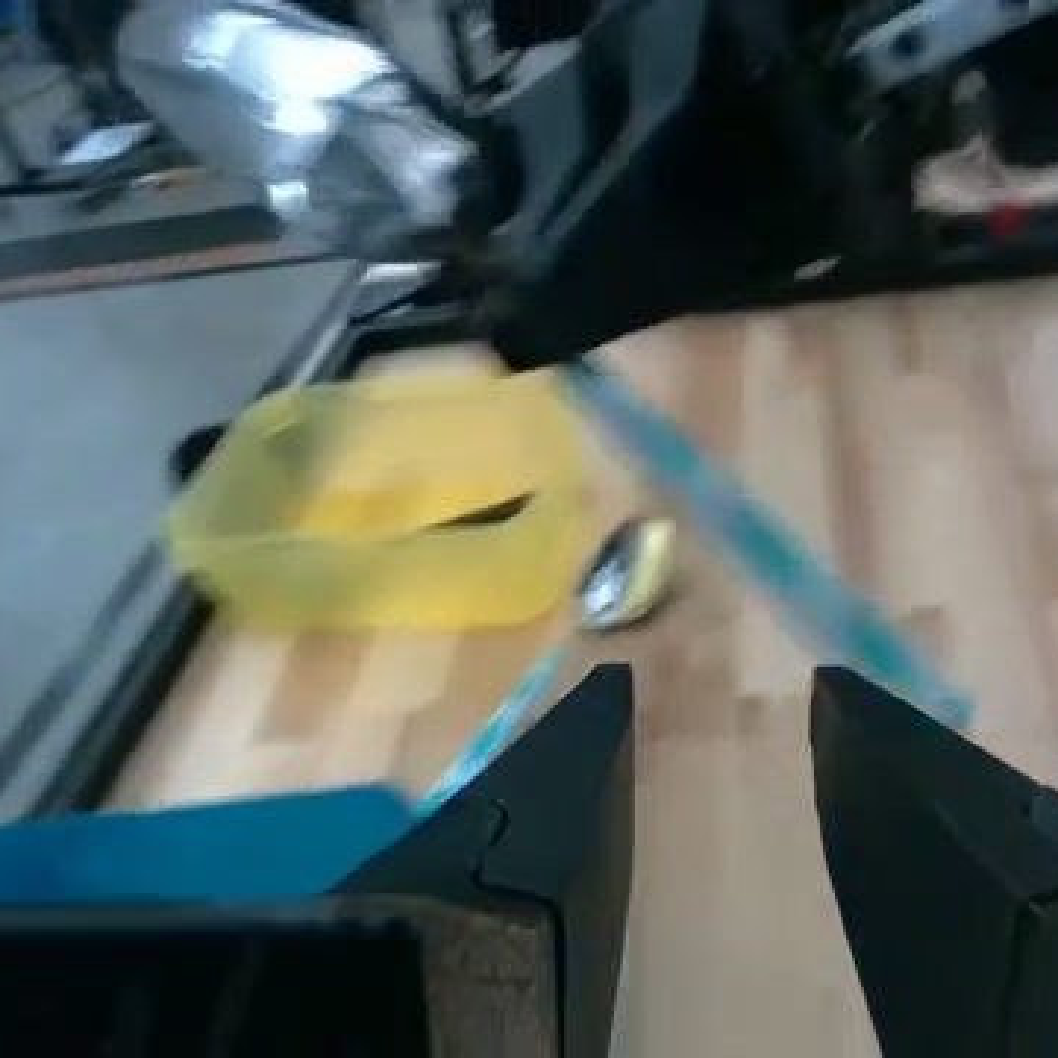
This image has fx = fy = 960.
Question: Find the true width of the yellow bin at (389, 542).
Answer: 19.4 cm

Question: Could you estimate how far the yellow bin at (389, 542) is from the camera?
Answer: 41.7 cm

